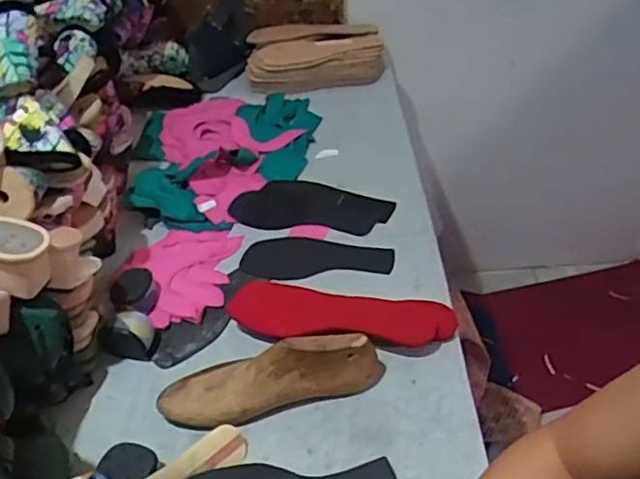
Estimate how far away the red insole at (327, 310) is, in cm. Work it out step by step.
Endpoints: (227, 304), (456, 332)
True span ≈ 27.8 cm
Span in the image = √((456 − 227)² + (332 − 304)²) = 231 px
Focal length ≈ 620 px
Distance from the camera = focal length × true span ÷ span in the image = 620 × 27.8 ÷ 231 = 74.6 cm
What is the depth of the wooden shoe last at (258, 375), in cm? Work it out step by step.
Endpoints: (158, 410), (376, 351)
True span ≈ 24.6 cm
Span in the image = √((376 − 158)² + (410 − 351)²) = 226 px
Distance from the camera = focal length × true span ÷ span in the image = 620 × 24.6 ÷ 226 = 67.5 cm
